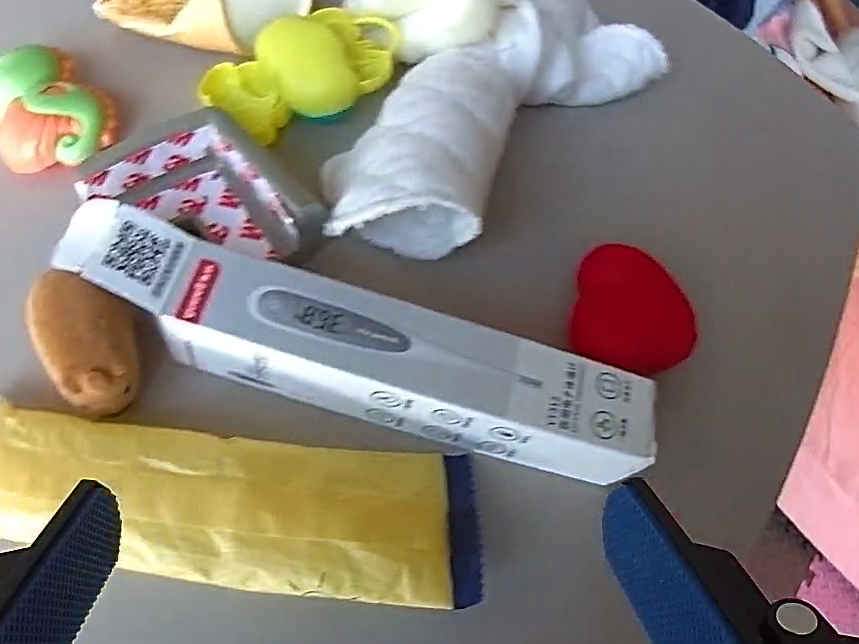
is the white box at (298, 334) narrow enough for a gripper opening of 0.6 inches? Write 1 for yes and 0 for no.
0
For the white box at (298, 334) to reach the white towel at (414, 181), which vertical direction in the image does it need to move?
Up
Move the white box at (298, 334), not the camera: which way, horizontally, gets it centred in the image?
Right
Moving the white box at (298, 334) horizontally to reach the red heart: right or left?
Right
What horizontal direction, left or right, takes the red heart to the white towel at (414, 181) in this picture?
Left
The red heart is the goal: which vertical direction on screen gets the white towel at (414, 181) there?
Down
